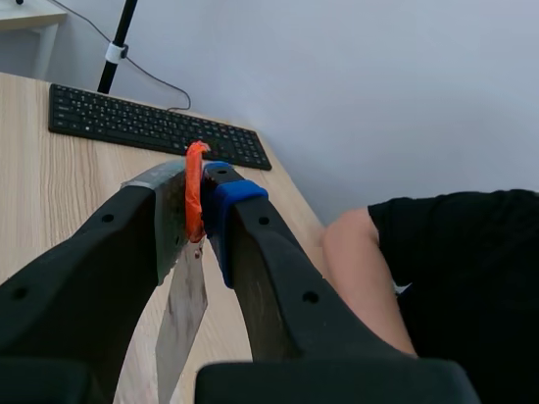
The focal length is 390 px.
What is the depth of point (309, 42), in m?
0.777
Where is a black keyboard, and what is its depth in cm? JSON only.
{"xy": [81, 114], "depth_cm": 61.1}
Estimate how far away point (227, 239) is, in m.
0.105
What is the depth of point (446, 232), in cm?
54.2
